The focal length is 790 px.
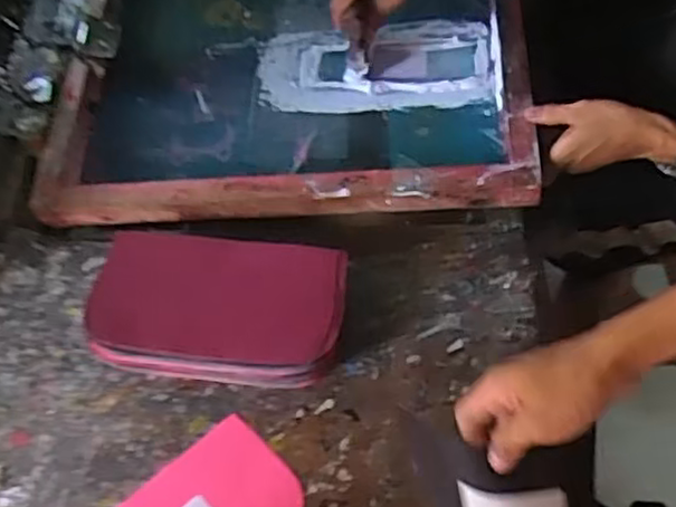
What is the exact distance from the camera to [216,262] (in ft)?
2.60

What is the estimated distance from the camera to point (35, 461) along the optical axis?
78.2cm

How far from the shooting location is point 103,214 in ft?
2.92

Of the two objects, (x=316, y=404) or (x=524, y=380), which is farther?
(x=316, y=404)

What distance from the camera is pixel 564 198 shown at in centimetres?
94.8

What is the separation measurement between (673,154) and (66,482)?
2.224ft

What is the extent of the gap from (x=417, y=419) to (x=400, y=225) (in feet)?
0.73

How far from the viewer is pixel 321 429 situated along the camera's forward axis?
0.77 meters

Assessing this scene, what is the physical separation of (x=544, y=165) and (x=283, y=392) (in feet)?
1.20

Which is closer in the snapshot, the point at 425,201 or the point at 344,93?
the point at 425,201

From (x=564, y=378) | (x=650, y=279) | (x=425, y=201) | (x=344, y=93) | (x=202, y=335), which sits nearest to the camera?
(x=564, y=378)

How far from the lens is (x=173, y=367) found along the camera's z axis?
80.4 cm

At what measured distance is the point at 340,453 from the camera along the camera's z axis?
2.473ft

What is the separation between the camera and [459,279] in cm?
83.3

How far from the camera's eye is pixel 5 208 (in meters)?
0.95

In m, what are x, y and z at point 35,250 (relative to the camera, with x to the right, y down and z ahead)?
(-0.339, -0.003, 0.905)

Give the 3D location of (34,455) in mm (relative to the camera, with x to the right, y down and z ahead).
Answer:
(-294, 195, 786)

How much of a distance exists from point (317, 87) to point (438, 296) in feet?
1.03

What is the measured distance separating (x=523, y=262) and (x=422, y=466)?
0.24m

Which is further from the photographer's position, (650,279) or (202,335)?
(650,279)

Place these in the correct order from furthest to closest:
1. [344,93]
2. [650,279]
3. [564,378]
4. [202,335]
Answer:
[650,279] → [344,93] → [202,335] → [564,378]

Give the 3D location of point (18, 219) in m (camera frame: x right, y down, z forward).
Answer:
(-0.373, -0.040, 0.944)

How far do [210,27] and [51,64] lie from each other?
202 millimetres
